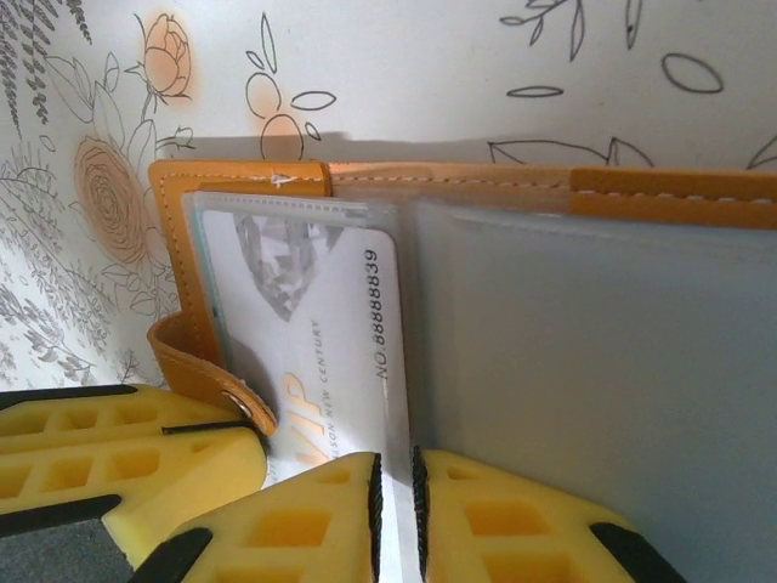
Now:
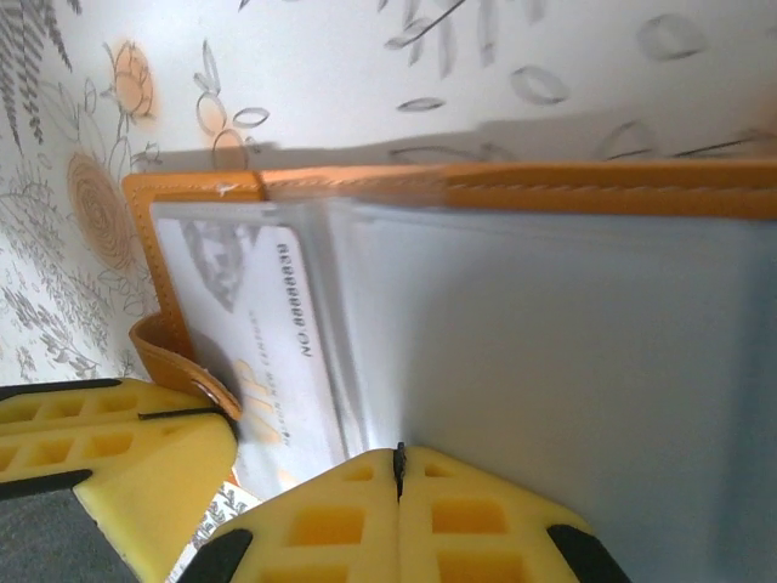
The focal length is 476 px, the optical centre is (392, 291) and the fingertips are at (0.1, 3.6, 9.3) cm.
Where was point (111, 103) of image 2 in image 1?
[136, 81]
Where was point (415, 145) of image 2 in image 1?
[521, 137]
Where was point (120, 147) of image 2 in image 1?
[144, 130]
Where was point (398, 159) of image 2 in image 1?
[498, 154]
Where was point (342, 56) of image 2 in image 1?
[441, 33]
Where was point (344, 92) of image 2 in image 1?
[437, 75]
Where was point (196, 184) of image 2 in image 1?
[242, 173]
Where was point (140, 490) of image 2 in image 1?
[170, 516]
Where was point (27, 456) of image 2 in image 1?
[41, 478]
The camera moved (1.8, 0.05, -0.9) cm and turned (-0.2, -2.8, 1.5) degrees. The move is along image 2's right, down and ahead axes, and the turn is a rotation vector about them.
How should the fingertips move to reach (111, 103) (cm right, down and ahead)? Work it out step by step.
Same point in image 1: (136, 81)
Lens distortion: small
Corrected for the turn = (136, 81) rotated by (0.2, 2.8, -1.5) degrees = (160, 91)
Parallax in x = 160 - 111 = 49 px
Pixels from centre = 160 - 392 = -232 px
Depth = (focal length * move right - pixels from centre * move ahead) / parallax = (476 * 1.8 - (-232) * (-0.9)) / 49 = (856.8 - 208.8) / 49 = 648 / 49 = 13.2 cm
Right of the camera = (x - centre x) * depth / focal length = (111 - 392) * 13.2 / 476 = -7.8 cm
Down from the camera = (y - centre y) * depth / focal length = (103 - 291) * 13.2 / 476 = -5.2 cm
From the fingertips = (right, down, depth) - fingertips = (-7.8, -5.2, 13.2) - (0.1, 3.6, 9.3) = (-7.9, -8.8, 3.9) cm
Would the fingertips close on that exact spot? no
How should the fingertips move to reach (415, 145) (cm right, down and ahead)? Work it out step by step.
Same point in image 1: (521, 137)
Lens distortion: small
Corrected for the turn = (521, 137) rotated by (0.2, 2.8, -1.5) degrees = (542, 129)
Parallax in x = 542 - 415 = 127 px
Pixels from centre = 542 - 392 = 150 px
Depth = (focal length * move right - pixels from centre * move ahead) / parallax = (476 * 1.8 - 150 * (-0.9)) / 127 = (856.8 - (-135)) / 127 = 991.8 / 127 = 7.8 cm
Right of the camera = (x - centre x) * depth / focal length = (415 - 392) * 7.8 / 476 = 0.4 cm
Down from the camera = (y - centre y) * depth / focal length = (145 - 291) * 7.8 / 476 = -2.4 cm
From the fingertips = (right, down, depth) - fingertips = (0.4, -2.4, 7.8) - (0.1, 3.6, 9.3) = (0.3, -6.0, -1.5) cm
Would the fingertips close on that exact spot? no
